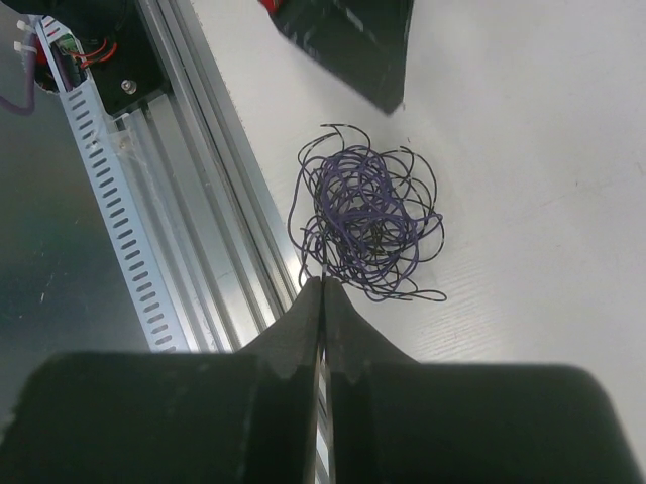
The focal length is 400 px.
Operator: Q: distance between the spot at pixel (415, 304) and the spot at pixel (353, 190)? Measure in inches.
Robot: 4.2
Operator: What's the camera's distance to the spot at pixel (353, 190)? Measure in inches.
Robot: 12.8
Operator: depth from camera for the spot at pixel (415, 304)
Measure in inches.
Robot: 13.0
Operator: Please tell me the depth of the spot at pixel (270, 59) as seen from the camera. Measure in inches.
Robot: 14.1
Operator: Is the spot at pixel (11, 152) nearer the camera than the spot at pixel (359, 282) is? Answer yes or no.
Robot: No
Operator: Find out if the spot at pixel (57, 289) is farther than 40 in from the camera
Answer yes or no.
Robot: No
